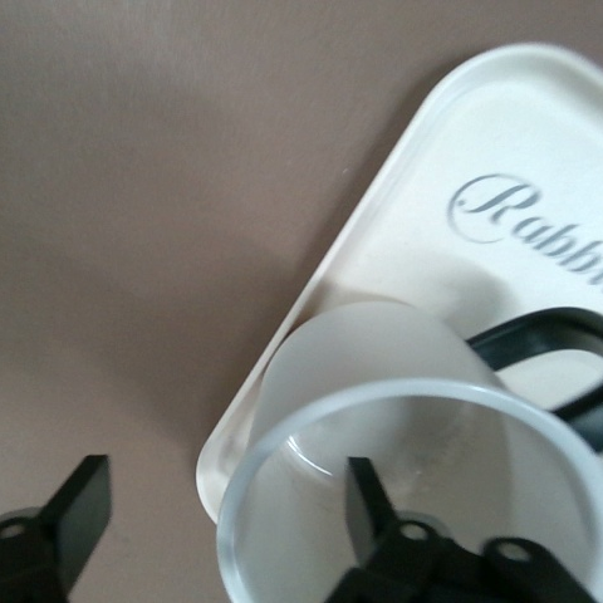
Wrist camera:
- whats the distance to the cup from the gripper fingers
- 3.1 inches
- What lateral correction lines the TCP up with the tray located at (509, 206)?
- right 4.0 inches
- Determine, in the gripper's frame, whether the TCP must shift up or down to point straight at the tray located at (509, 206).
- up
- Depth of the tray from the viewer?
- 7.0 inches
